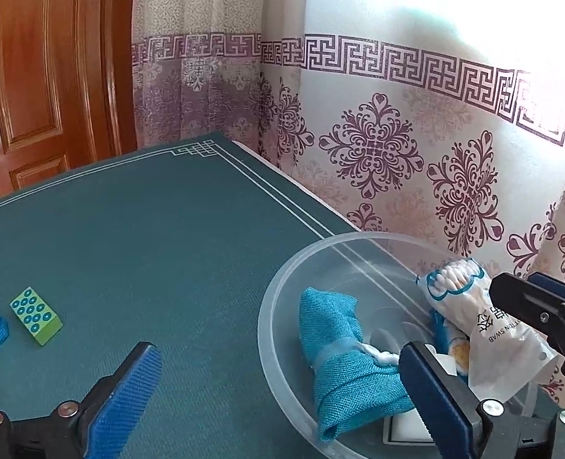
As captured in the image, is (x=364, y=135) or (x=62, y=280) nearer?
(x=62, y=280)

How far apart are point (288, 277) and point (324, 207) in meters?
0.173

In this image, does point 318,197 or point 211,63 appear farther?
point 211,63

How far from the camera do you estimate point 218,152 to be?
0.511m

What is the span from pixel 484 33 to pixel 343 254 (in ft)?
0.917

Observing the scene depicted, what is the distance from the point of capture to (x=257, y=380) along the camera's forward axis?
188 mm

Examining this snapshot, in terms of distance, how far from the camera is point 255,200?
1.256 ft

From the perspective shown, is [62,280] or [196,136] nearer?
[62,280]

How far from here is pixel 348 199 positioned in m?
0.427

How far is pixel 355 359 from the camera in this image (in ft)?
0.486

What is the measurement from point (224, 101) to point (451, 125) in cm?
41.2

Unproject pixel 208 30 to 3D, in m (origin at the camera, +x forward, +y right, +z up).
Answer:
(0.444, -0.129, 0.356)

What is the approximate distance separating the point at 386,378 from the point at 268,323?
0.083 meters

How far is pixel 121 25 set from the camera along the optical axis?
0.614 meters

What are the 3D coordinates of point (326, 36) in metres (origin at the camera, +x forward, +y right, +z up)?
(0.312, 0.053, 0.235)

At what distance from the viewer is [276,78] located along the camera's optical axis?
1.654 feet

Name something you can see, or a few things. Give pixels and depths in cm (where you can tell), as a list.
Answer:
- clear plastic bowl [276, 305]
- green table [162, 256]: 28.4 cm
- green block [36, 315]: 18.6 cm

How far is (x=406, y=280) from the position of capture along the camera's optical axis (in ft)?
0.922
